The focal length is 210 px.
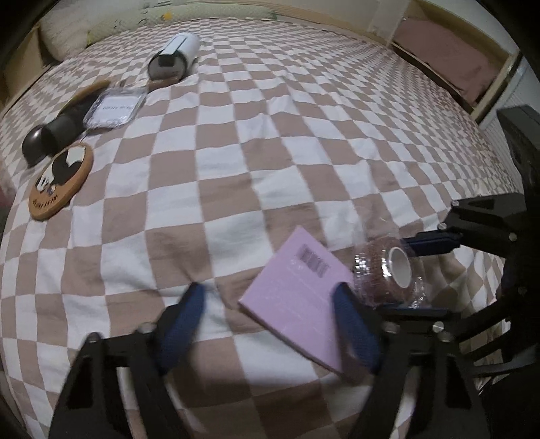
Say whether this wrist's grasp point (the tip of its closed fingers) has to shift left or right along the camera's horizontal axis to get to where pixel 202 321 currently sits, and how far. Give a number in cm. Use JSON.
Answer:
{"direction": "left", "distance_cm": 3.5}

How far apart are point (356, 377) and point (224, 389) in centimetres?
8.0

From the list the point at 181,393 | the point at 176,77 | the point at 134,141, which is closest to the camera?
the point at 181,393

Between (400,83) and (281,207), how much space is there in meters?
0.680

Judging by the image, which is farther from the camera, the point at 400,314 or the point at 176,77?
the point at 176,77

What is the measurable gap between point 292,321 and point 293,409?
56 millimetres

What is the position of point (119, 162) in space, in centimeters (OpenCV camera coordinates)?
(-13.1, -6.1, 14.1)

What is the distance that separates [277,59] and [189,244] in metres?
0.387

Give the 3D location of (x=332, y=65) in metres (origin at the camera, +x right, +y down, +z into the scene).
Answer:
(0.148, -0.381, 0.344)

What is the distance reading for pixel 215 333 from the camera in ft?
0.328

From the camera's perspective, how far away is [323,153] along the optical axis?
0.585ft

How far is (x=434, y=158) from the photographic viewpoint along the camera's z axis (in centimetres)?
24.2

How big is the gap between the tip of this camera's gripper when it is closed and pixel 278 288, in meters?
0.018

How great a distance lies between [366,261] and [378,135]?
19.5 centimetres

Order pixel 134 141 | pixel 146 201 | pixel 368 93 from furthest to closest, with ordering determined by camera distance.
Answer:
pixel 368 93 > pixel 134 141 > pixel 146 201

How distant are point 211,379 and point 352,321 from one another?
0.079m

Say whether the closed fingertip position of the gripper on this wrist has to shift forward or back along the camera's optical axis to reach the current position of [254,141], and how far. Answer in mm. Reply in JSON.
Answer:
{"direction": "forward", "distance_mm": 40}

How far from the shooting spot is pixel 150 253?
0.372 ft

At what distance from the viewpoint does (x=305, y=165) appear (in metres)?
0.166

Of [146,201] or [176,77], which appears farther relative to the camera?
[176,77]

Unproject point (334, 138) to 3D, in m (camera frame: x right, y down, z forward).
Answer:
(0.070, -0.097, 0.194)

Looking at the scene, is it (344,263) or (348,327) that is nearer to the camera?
(348,327)

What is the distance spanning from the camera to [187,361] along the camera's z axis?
0.295 feet

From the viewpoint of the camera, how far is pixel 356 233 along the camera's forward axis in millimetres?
145

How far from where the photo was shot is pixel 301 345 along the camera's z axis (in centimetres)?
10.2

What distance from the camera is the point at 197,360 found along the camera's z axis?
3.59 inches

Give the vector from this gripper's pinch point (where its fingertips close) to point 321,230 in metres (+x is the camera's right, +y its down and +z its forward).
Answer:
(0.038, -0.035, 0.009)
